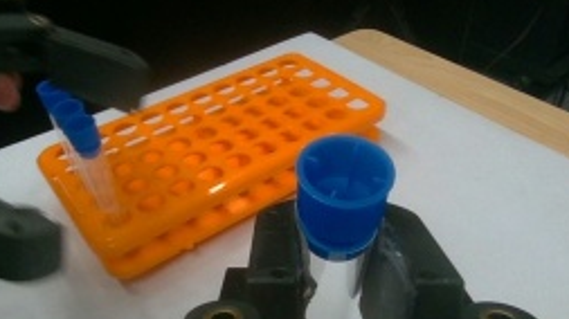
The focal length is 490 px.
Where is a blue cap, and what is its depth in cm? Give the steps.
Location: (342, 167)
Edges: (346, 135), (346, 259)
Span in pixels = 259 - 135 = 124 px
Actual span ≈ 2.1 cm
Distance = focal length * actual span / span in pixels = 490 * 2.1 / 124 = 8.3 cm
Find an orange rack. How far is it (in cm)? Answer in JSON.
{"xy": [201, 153], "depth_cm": 34.6}
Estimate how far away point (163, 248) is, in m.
0.319
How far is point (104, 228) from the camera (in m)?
0.294
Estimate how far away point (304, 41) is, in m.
0.574
